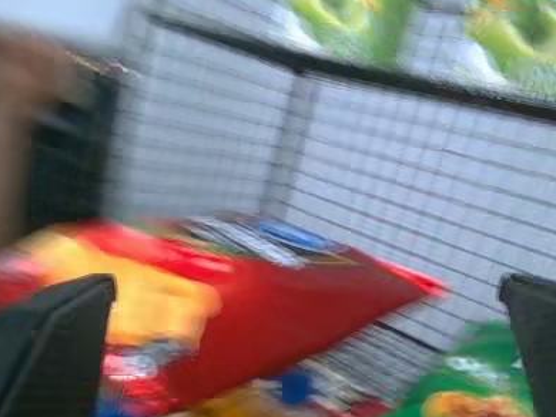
What's the depth of the spot at pixel <307, 275> in this frame? I need it in cm. Return JSON.
Answer: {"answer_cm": 27.0}
Of the spot at pixel <327, 242> and the spot at pixel <12, 400>, is the latter farther from the camera? Return JSON.
Answer: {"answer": false}
I'd like to know how much farther the spot at pixel <368, 265> is than the spot at pixel <99, 268> from where the camera is. I need it in cm. Return JSON.
Answer: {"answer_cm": 6.4}
